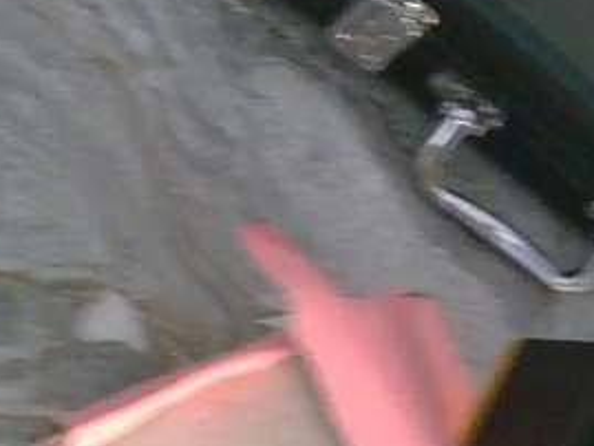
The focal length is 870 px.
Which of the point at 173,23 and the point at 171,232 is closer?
the point at 171,232

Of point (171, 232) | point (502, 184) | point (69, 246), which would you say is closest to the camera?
point (69, 246)

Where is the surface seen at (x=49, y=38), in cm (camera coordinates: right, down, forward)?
(-8.2, -6.1, 29.8)

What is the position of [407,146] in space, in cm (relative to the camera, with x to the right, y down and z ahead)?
(4.7, -3.2, 36.9)

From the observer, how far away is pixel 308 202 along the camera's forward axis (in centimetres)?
32.9

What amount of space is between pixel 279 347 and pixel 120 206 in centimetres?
7.0

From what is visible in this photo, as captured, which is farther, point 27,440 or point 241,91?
point 241,91

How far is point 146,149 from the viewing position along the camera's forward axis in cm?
30.1

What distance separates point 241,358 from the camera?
0.28m

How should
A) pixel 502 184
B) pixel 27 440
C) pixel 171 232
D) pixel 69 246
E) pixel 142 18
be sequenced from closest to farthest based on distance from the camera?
1. pixel 27 440
2. pixel 69 246
3. pixel 171 232
4. pixel 142 18
5. pixel 502 184

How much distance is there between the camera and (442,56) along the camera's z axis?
0.34 m

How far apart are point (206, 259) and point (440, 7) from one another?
130 mm

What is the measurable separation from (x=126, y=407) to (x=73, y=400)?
0.01m

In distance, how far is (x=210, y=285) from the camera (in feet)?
0.96

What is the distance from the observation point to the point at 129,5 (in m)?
0.32

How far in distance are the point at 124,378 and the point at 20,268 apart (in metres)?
0.04

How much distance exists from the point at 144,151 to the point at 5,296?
7.1 cm

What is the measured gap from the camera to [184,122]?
313 mm

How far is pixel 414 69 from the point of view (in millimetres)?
353

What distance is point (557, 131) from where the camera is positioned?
13.95 inches

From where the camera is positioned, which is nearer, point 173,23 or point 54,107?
point 54,107

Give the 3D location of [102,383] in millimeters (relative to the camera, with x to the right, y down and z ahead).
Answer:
(-58, 48, 262)

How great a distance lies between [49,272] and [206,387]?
0.195 feet
